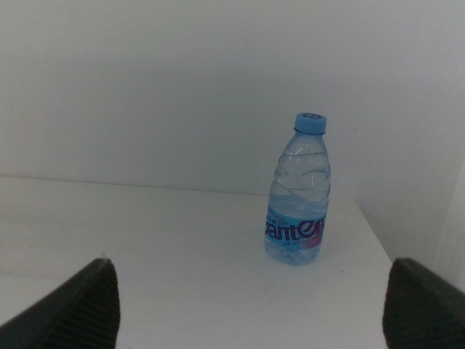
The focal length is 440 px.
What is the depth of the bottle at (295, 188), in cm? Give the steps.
True size ≈ 5.9 cm
Opposite edges: (271, 185), (328, 192)
Size in the image = sqrt((328 - 271)^2 + (192 - 185)^2) = 57 px
Depth = focal length * true size / size in the image = 440 * 5.9 / 57 = 45.5 cm
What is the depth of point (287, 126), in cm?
60.8
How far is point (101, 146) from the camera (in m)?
0.625
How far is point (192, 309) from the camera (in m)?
0.404
